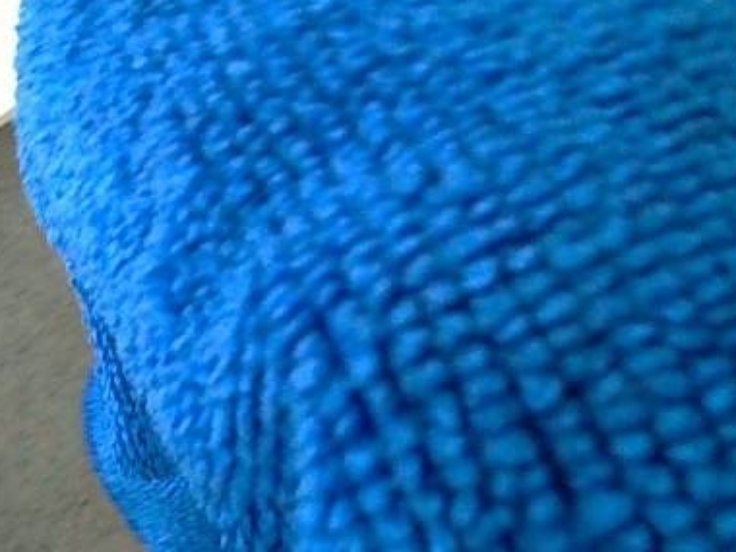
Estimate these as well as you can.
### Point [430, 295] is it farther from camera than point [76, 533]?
Nope

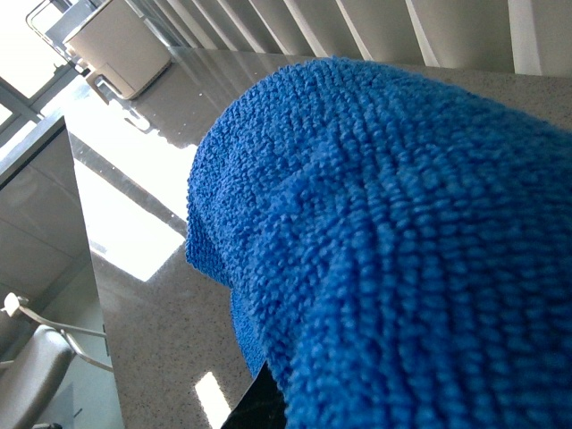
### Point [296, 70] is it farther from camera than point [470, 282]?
Yep

